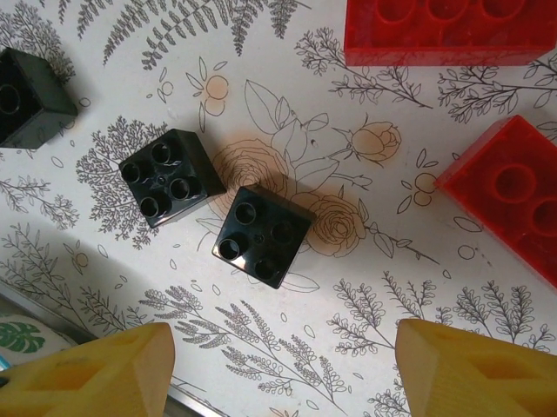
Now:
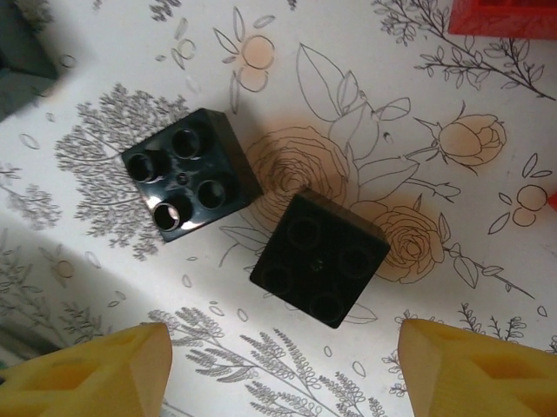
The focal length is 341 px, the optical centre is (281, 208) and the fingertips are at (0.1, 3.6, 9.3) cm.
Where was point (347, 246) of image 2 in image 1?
[275, 221]
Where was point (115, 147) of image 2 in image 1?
[118, 162]
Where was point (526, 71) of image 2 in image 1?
[409, 89]
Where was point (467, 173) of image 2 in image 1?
[376, 166]
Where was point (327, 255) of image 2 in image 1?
[263, 231]
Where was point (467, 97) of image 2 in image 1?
[369, 110]
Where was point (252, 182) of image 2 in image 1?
[215, 181]
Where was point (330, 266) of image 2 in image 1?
[267, 239]
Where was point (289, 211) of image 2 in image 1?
[236, 199]
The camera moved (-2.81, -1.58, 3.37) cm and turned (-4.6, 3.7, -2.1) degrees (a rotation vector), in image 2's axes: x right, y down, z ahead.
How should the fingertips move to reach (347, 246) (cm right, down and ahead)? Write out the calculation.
Match in image 1: (275, 221)
Lens distortion: small
Corrected for the turn = (275, 221) rotated by (4.6, -3.7, 2.1) degrees = (253, 193)
Shift in x = 253 − 347 = -94 px
Pixels from centre = 253 − 281 = -28 px
Depth = (focal length × move right − pixels from centre × move ahead) / shift = (341 × (-2.81) − (-28) × 3.37) / (-94) = (-958.21 − (-94.36)) / (-94) = -863.85 / (-94) = 9.2 cm
Right of the camera = (x − centre x) × depth / focal length = (347 − 281) × 9.2 / 341 = 1.8 cm
Down from the camera = (y − centre y) × depth / focal length = (246 − 208) × 9.2 / 341 = 1.0 cm
From the fingertips = (right, down, depth) − fingertips = (1.8, 1.0, 9.2) − (0.1, 3.6, 9.3) = (1.7, -2.6, -0.1) cm
Is that point where the fingertips would close? no
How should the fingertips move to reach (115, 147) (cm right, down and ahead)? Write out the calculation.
Match in image 1: (118, 162)
Lens distortion: small
Corrected for the turn = (118, 162) rotated by (4.6, -3.7, 2.1) degrees = (90, 125)
Shift in x = 90 − 115 = -25 px
Pixels from centre = 90 − 281 = -191 px
Depth = (focal length × move right − pixels from centre × move ahead) / shift = (341 × (-2.81) − (-191) × 3.37) / (-25) = (-958.21 − (-643.67)) / (-25) = -314.54 / (-25) = 12.6 cm
Right of the camera = (x − centre x) × depth / focal length = (115 − 281) × 12.6 / 341 = -6.1 cm
Down from the camera = (y − centre y) × depth / focal length = (147 − 208) × 12.6 / 341 = -2.3 cm
From the fingertips = (right, down, depth) − fingertips = (-6.1, -2.3, 12.6) − (0.1, 3.6, 9.3) = (-6.2, -5.9, 3.3) cm
Is that point where the fingertips would close? no
